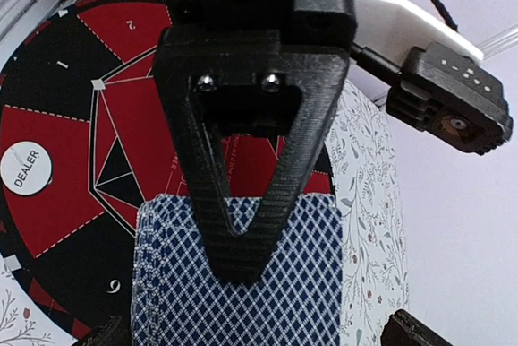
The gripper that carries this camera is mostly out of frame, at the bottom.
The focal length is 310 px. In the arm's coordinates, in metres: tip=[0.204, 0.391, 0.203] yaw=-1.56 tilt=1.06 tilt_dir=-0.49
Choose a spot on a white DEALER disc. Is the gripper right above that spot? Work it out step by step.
White DEALER disc: at (25, 167)
Where the gripper would land: (257, 334)
Gap right in the picture ≈ -0.097 m
Gap up in the picture ≈ 0.106 m
Picture right, in the arm's axes = (cos(yaw), sin(yaw)) = (cos(-1.56), sin(-1.56)) = (0.011, -1.000)
Picture up, in the arm's axes = (-sin(yaw), cos(yaw)) = (1.000, 0.011)
Move = gap right · picture right + gap up · picture up = -0.097 · (0.011, -1.000) + 0.106 · (1.000, 0.011) = (0.105, 0.098) m
Goal = tip + move = (0.204, 0.391) + (0.105, 0.098) = (0.309, 0.489) m
Distance to move = √(0.105² + 0.098²) = 0.144 m
Lined up (within 0.02 m)? 0.144 ≥ 0.02, so no
